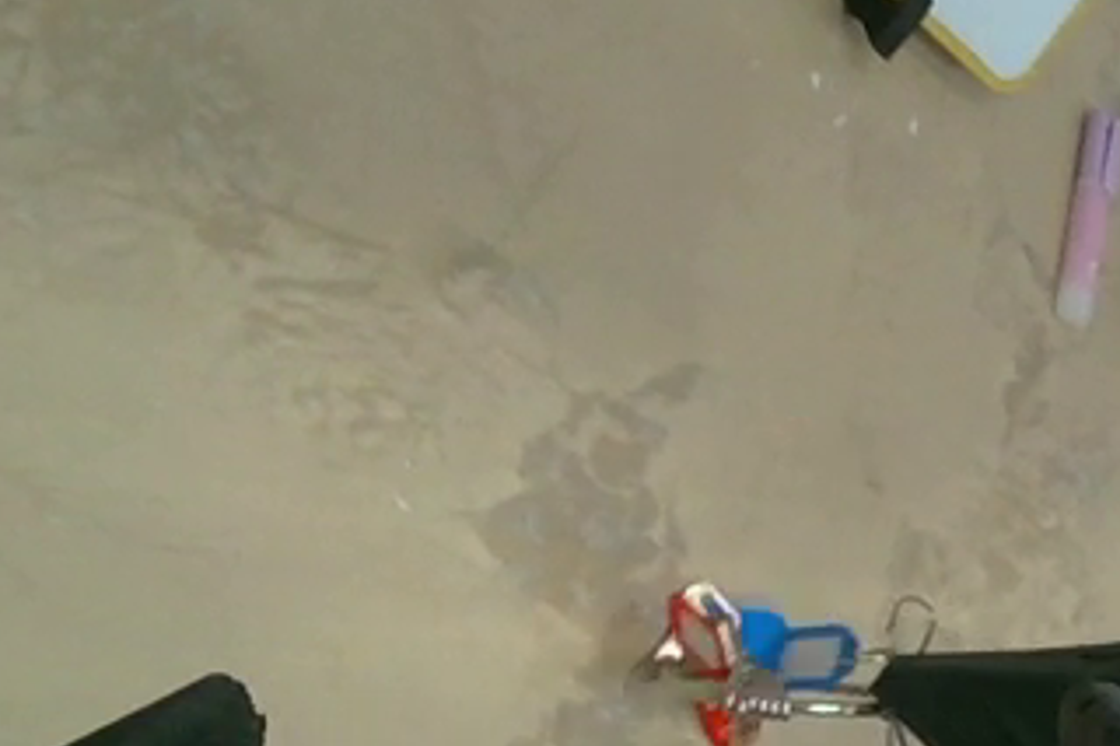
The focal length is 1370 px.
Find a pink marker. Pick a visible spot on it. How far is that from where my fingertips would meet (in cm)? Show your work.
Where the fingertips would meet: at (656, 714), depth ≈ 14.8 cm
Pink marker: at (1100, 176), depth ≈ 72.2 cm
Forward = object depth - fingertip depth = 72.2 - 14.8 = 57.4 cm
Right of the fingertips ≈ 20.4 cm
Down from the fingertips ≈ -18.8 cm
Total distance = √(forward² + right² + down²) = √(57.4² + 20.4² + (-18.8)²) = 63.8 cm
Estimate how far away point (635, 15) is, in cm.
48.5
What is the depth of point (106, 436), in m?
0.351
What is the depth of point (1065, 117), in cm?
72.0
